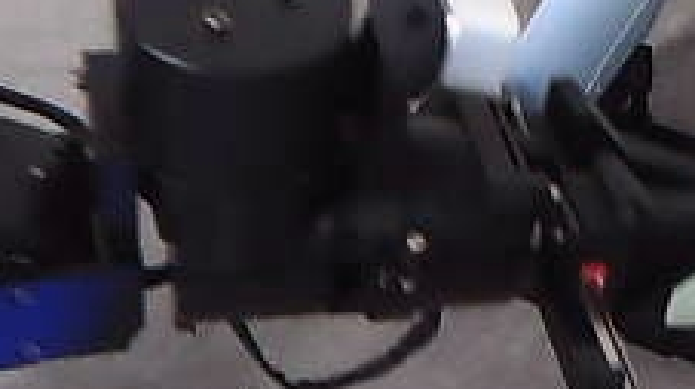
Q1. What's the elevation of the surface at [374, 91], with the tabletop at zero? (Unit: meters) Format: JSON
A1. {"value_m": 0.246}

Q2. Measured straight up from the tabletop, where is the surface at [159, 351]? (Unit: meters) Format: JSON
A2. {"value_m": 0.000}

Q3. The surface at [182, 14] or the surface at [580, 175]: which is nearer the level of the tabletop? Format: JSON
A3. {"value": "surface at [580, 175]"}

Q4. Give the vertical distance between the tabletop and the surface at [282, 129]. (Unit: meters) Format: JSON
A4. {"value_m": 0.261}

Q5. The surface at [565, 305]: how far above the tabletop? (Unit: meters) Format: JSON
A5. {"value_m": 0.169}

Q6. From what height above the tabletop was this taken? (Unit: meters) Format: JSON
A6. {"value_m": 0.542}

